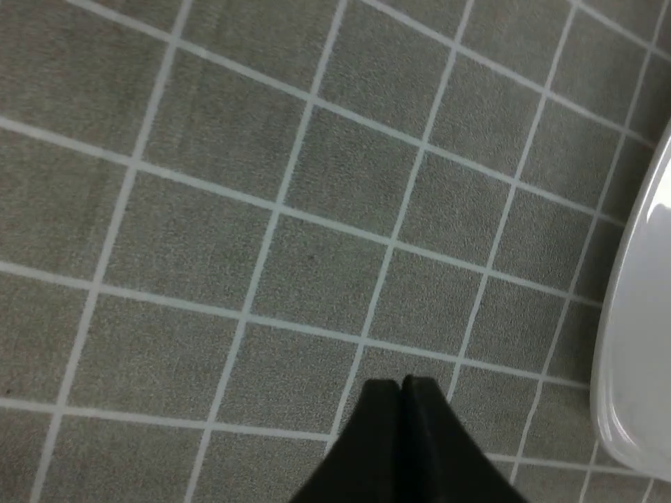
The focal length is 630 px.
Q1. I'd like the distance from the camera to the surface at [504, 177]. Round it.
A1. Maybe 26 cm.

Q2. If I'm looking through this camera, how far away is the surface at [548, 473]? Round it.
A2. Depth: 30 cm.

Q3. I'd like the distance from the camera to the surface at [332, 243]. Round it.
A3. That's 23 cm.

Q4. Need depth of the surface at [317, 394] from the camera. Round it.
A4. About 24 cm.

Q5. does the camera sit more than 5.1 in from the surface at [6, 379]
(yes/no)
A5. Yes

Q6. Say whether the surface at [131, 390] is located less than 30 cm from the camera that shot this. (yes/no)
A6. Yes

